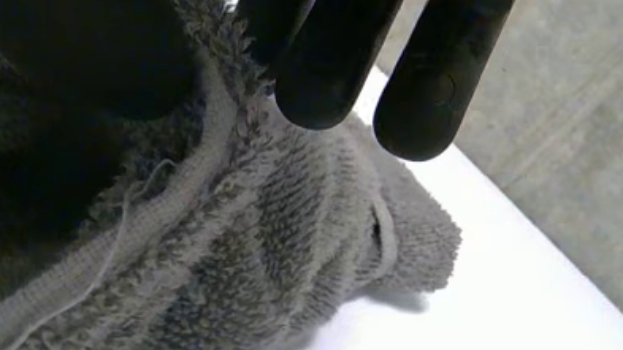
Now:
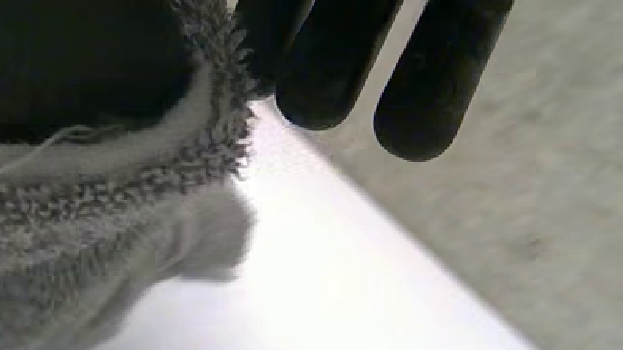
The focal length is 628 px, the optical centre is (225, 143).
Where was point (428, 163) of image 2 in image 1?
out of view
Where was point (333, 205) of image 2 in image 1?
[513, 240]
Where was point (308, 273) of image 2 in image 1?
[495, 315]
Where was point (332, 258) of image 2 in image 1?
[518, 302]
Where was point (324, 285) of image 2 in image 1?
[513, 332]
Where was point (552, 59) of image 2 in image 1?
out of view
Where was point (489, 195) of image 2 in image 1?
out of view
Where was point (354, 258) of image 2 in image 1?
[541, 305]
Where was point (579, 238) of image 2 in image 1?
out of view
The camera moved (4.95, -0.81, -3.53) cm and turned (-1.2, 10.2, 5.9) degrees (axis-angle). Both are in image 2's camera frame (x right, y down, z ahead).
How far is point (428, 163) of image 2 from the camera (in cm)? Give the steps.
In image 1: out of view, so can't triangulate
Estimated depth: about 63.3 cm
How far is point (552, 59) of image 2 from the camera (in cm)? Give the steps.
In image 1: out of view, so can't triangulate
Estimated depth: about 56.8 cm
